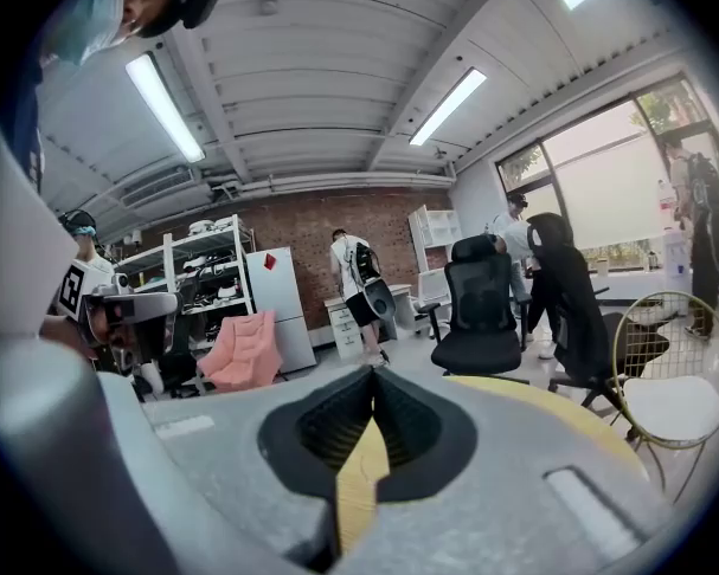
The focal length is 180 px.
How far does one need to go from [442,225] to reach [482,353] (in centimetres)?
286.9

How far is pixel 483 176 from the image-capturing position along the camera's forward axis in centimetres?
263.1

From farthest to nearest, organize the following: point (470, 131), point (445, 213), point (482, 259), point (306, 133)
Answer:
point (445, 213) → point (470, 131) → point (306, 133) → point (482, 259)

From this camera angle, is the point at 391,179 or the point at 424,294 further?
the point at 391,179

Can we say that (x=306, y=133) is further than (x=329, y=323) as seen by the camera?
No

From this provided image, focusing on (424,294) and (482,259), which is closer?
(482,259)

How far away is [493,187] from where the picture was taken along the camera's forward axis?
8.292 ft

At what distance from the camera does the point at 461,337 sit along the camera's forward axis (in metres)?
1.159

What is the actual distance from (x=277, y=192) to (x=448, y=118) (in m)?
2.812

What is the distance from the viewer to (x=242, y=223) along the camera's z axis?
2119mm

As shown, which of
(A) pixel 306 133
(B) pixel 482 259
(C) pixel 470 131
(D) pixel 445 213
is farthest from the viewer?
(D) pixel 445 213

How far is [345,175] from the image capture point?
8.165ft

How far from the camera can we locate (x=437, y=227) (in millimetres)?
3085

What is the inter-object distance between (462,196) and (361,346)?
3600 mm

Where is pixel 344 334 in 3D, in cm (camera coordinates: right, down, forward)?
(-21.4, 64.6, 243.5)

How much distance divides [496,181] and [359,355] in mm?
3803

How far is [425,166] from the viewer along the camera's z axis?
3.166 metres

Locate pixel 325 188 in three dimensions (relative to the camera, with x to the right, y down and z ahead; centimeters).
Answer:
(-58.3, -163.7, 271.0)

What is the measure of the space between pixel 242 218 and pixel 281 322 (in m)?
1.862

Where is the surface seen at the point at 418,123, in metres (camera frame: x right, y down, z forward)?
(0.829, -2.347, 1.911)

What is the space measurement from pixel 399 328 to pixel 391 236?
1654 millimetres

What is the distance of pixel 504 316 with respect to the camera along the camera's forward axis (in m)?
1.044

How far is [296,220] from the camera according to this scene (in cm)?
277.1
